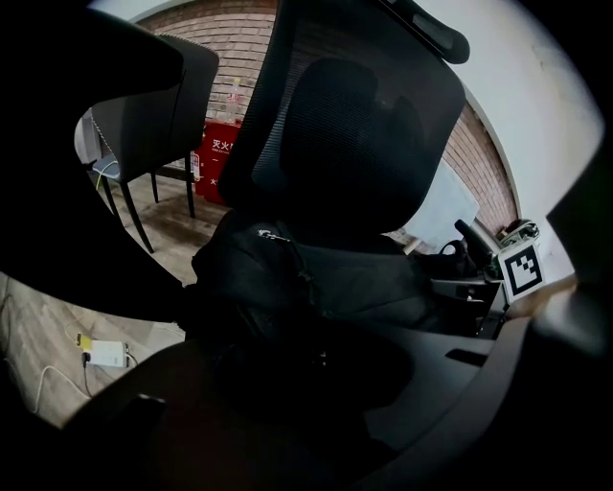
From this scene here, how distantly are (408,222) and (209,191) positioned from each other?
3.724 feet

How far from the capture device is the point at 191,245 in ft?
2.155

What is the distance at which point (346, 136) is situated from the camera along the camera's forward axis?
0.686 ft

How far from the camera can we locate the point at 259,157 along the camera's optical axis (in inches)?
8.28

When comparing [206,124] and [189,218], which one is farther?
[189,218]

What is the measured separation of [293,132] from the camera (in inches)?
7.68

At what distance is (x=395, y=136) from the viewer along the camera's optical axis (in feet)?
0.712

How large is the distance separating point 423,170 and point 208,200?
1.159m

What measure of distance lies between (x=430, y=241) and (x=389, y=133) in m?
0.527

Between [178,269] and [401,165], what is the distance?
91.9 cm

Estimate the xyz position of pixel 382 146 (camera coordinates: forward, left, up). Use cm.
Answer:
(22.6, -14.8, 18.8)

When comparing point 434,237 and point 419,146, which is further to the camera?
point 434,237

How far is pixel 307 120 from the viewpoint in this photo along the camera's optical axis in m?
0.184

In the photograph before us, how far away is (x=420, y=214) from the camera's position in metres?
0.438

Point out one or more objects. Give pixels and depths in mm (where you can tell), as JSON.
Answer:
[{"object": "mesh backrest", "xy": [365, 125]}, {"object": "bag", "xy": [287, 279]}, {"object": "red box", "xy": [219, 159], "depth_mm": 698}]

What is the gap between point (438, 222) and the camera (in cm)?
44.8

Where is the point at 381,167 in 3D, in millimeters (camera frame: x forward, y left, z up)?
(254, -155, 157)
